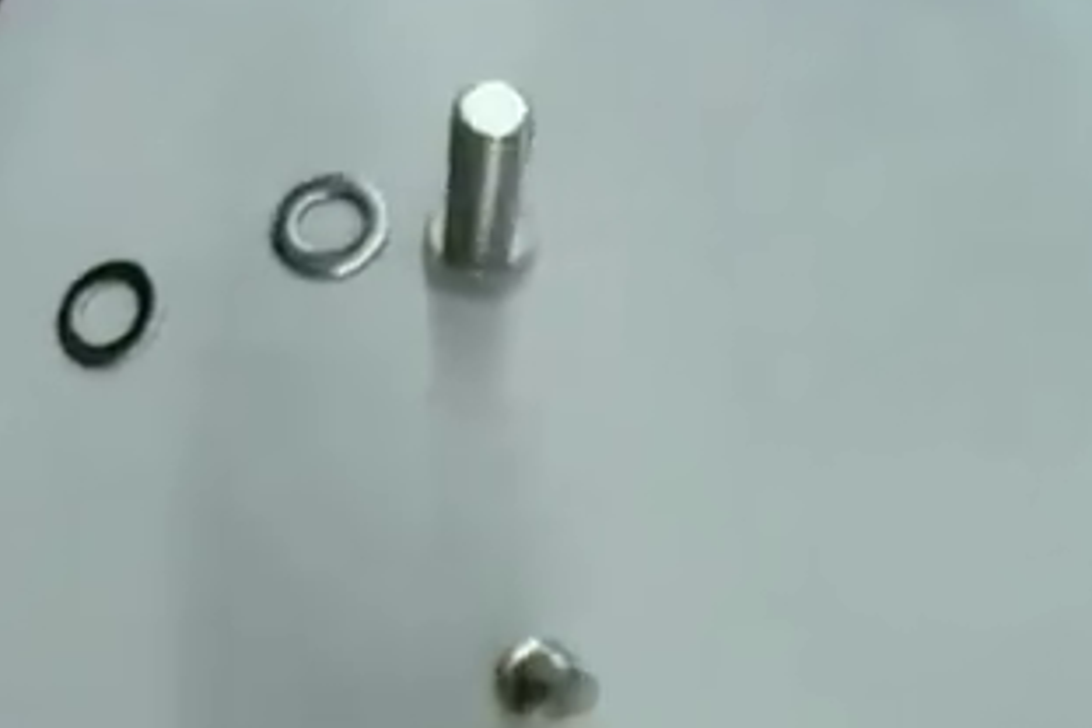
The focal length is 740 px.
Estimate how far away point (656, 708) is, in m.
0.184
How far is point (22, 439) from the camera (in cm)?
18.7
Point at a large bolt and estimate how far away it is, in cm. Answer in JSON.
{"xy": [481, 180], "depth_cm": 16.2}
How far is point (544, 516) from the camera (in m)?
0.194
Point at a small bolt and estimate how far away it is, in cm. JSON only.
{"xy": [544, 670], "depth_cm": 18.3}
